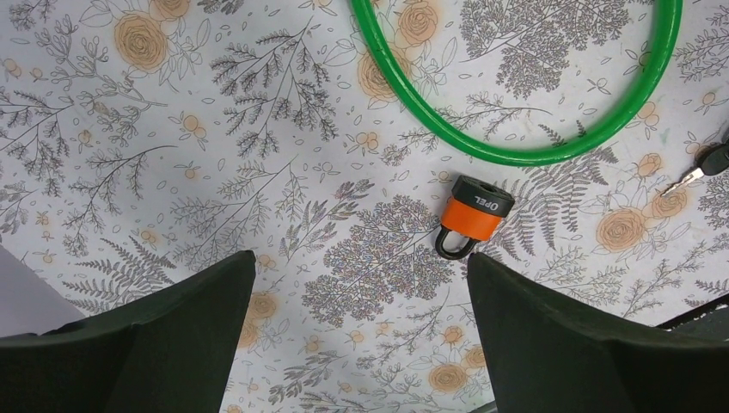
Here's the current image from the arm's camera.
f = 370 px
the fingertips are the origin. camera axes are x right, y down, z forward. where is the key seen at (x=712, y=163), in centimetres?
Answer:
(26.7, -5.4, 13.1)
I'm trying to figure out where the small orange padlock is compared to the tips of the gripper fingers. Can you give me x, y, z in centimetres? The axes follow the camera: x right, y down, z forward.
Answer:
(8.8, -2.3, 13.2)
